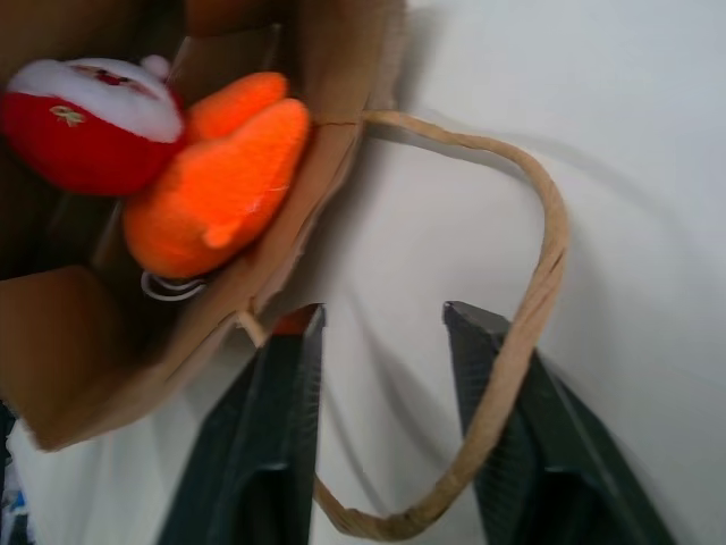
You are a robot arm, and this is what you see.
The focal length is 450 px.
From the look of it, the spot at pixel (605, 173) is 10.7cm from the camera.
The red-and-white plush toy @ (91, 119) lies at roughly 15.7cm from the camera.
Of the spot at pixel (202, 245) and the spot at pixel (264, 388), the one farther from the camera is the spot at pixel (202, 245).
The estimated depth of the spot at pixel (402, 351) from the camera is 13.5cm.
The segment joining the red-and-white plush toy @ (91, 119) and the spot at pixel (214, 342) has a length of 9.5cm.
The picture puts the spot at pixel (214, 342) at a depth of 13.1cm.
The spot at pixel (159, 382) sits 14.0cm from the camera.
The distance between the lens and the spot at pixel (87, 122) is 15.7cm.
